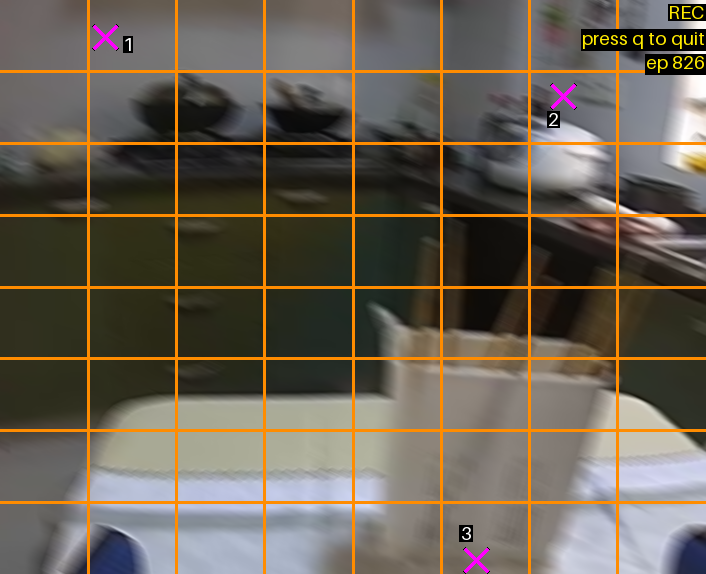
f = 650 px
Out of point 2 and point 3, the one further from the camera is point 2.
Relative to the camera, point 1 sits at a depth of 6.5 feet.
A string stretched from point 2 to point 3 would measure 6.4 feet.
